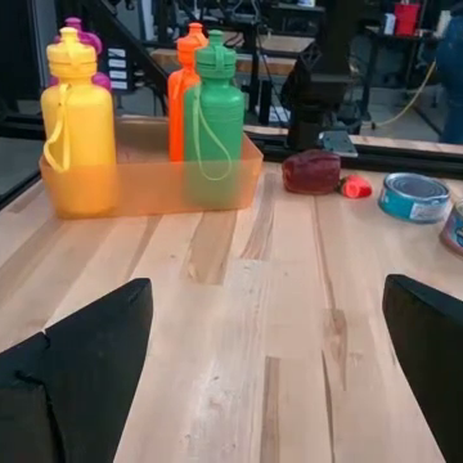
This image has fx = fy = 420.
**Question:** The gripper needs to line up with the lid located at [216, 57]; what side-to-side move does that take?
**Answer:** 0.036 meters left

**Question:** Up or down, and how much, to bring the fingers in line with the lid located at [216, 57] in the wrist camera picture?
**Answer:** 0.071 meters up

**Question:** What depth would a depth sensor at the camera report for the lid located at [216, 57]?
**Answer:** 0.460 meters

